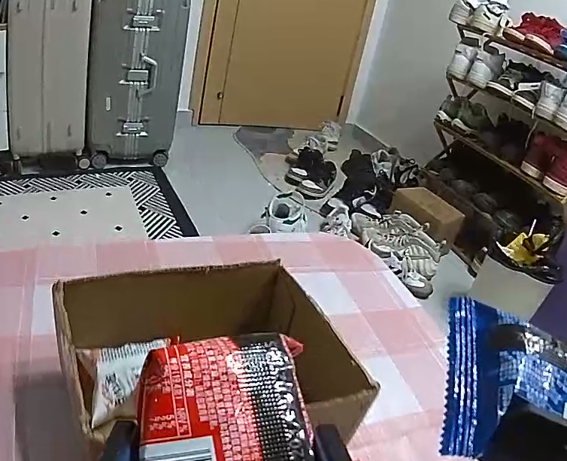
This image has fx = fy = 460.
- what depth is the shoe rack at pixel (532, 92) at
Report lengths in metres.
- The camera's distance to the shoe rack at pixel (532, 92) comes out to 1.50 metres.
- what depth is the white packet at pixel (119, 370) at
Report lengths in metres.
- The camera's distance to the white packet at pixel (119, 370) comes out to 0.37 metres.
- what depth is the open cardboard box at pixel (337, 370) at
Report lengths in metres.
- The camera's distance to the open cardboard box at pixel (337, 370) comes out to 0.40 metres.
